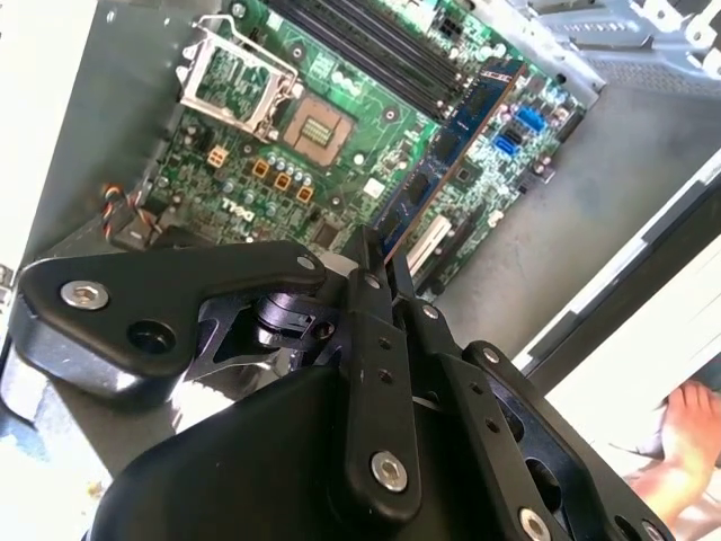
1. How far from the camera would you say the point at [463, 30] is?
Roughly 0.292 metres
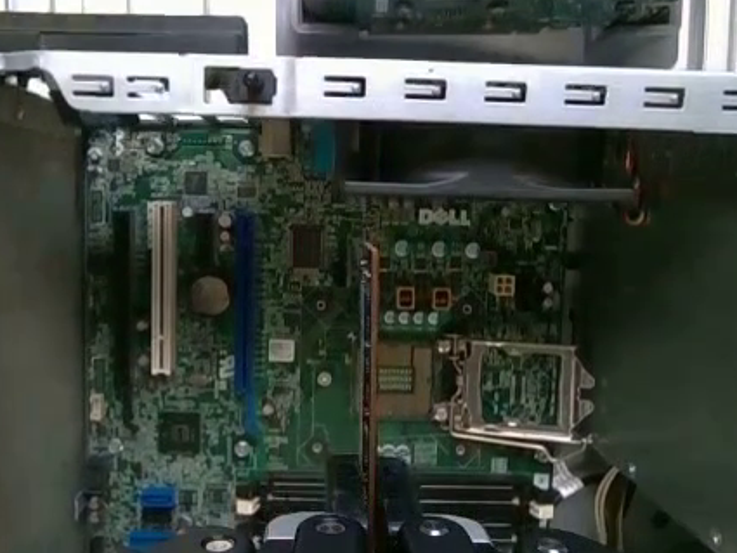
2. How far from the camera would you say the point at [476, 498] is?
Roughly 0.362 metres
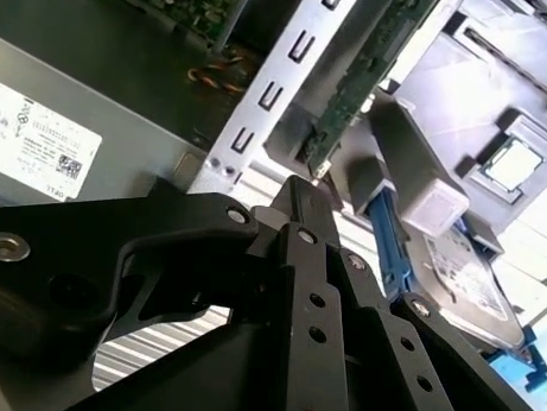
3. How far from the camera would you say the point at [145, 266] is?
Roughly 0.095 metres
